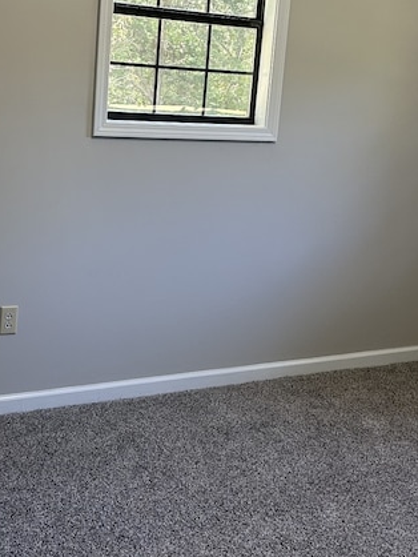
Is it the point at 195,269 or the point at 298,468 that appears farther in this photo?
the point at 195,269

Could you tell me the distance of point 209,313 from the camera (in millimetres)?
3734

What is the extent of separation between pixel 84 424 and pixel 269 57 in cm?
177

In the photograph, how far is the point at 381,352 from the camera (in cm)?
430

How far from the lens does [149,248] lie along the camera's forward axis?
138 inches

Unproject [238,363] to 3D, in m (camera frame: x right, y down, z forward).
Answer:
(0.14, 0.39, 3.88)

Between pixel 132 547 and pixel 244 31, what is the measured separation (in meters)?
2.22

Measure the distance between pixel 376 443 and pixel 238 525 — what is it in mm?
906

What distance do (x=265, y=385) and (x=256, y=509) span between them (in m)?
1.12

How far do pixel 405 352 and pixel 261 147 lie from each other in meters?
1.44

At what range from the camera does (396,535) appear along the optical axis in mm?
2731

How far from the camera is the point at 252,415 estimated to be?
3521mm

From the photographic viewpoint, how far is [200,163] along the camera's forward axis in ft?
11.6

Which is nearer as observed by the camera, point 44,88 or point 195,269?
point 44,88

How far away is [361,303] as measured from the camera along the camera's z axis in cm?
417

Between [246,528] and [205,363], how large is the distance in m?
1.19

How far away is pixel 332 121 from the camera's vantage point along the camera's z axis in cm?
382

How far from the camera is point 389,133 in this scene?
13.2 feet

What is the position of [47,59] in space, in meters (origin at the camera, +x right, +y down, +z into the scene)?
(-0.63, -0.86, 3.07)

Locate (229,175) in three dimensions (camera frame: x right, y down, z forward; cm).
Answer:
(9, -47, 362)
